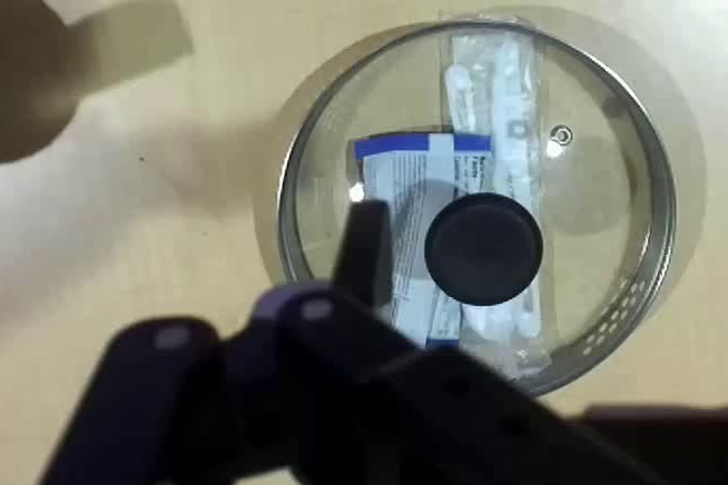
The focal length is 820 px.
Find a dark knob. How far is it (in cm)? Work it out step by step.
Position in the image: (484, 248)
Edges: (424, 249), (542, 249)
Size in pixels = 542 - 424 = 118 px
Physical size ≈ 5.4 cm
Depth = focal length × physical size / size in pixels = 820 × 5.4 / 118 = 37.5 cm
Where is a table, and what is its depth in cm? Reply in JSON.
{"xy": [26, 330], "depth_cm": 45.8}
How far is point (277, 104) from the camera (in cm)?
44.0
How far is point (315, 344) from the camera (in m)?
0.107
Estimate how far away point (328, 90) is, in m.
0.430
